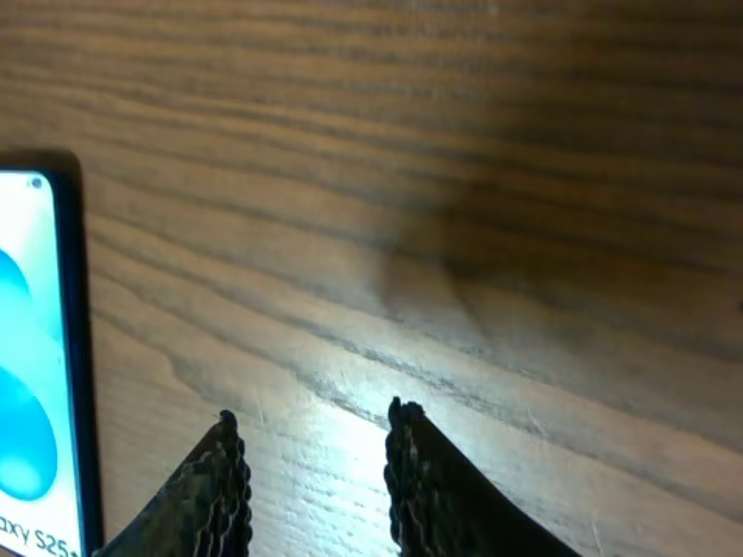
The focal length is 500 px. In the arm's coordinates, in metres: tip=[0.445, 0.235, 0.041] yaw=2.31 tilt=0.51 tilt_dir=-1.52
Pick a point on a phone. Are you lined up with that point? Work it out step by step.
Phone: at (0, 206)
Spot straight below the gripper: (368, 385)
Error right in the image ≈ -0.128 m
Error up in the image ≈ 0.049 m
Image right, in the arm's axes = (cos(yaw), sin(yaw)) = (cos(2.31), sin(2.31)) = (-0.674, 0.739)
Image up, in the arm's axes = (-sin(yaw), cos(yaw)) = (-0.739, -0.674)
Move = error right * image right + error up * image up = -0.128 * (-0.674, 0.739) + 0.049 * (-0.739, -0.674) = (0.050, -0.128) m
Goal = tip + move = (0.445, 0.235) + (0.050, -0.128) = (0.495, 0.107) m
Distance to move = sqrt(0.050^2 + (-0.128)^2) = 0.137 m
Lined up (within 0.02 m)? 0.137 >= 0.02, so no
